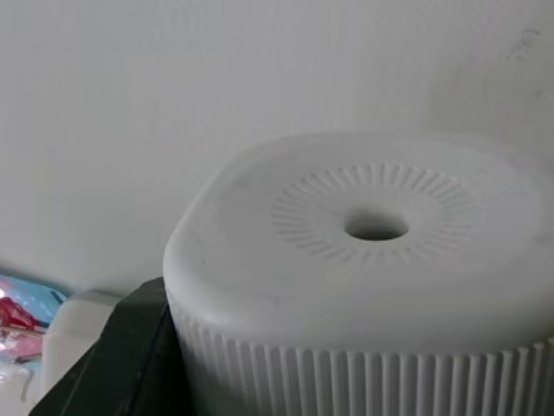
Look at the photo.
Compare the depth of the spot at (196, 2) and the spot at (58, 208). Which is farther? the spot at (58, 208)
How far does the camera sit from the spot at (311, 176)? 0.091m
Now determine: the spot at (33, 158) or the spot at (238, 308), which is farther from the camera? the spot at (33, 158)
